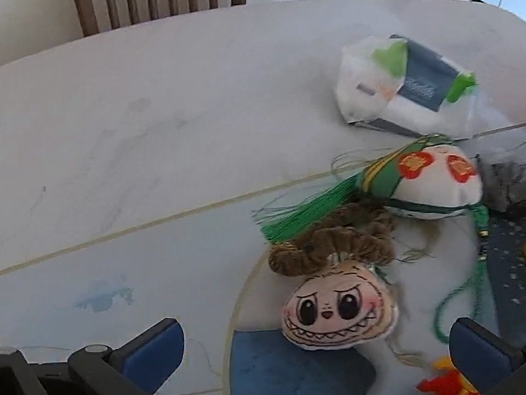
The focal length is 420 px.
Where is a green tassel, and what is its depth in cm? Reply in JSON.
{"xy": [277, 222], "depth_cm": 24.3}
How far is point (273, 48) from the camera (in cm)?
37.8
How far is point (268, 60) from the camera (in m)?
0.364
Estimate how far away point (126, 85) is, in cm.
32.9
